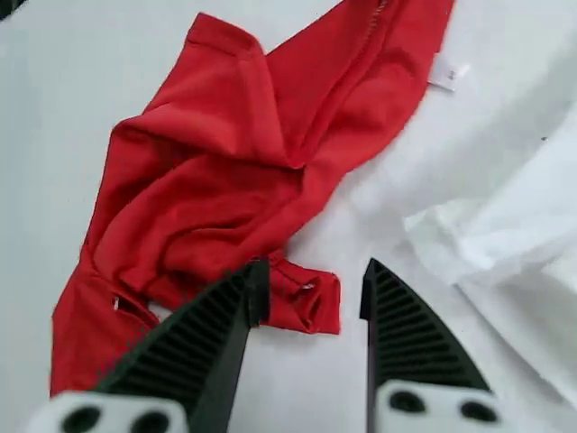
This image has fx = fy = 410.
How far would I have to move to get from the red shirt at [225, 170] to point [342, 245] in a straight line? (in inches) Number only. 3.2
What's the distance to the red shirt at [225, 170] from the camera position? (in inches) Number only. 9.4
If I'm looking through this camera, how far away is point [19, 141]? (in inches) Number only. 14.3
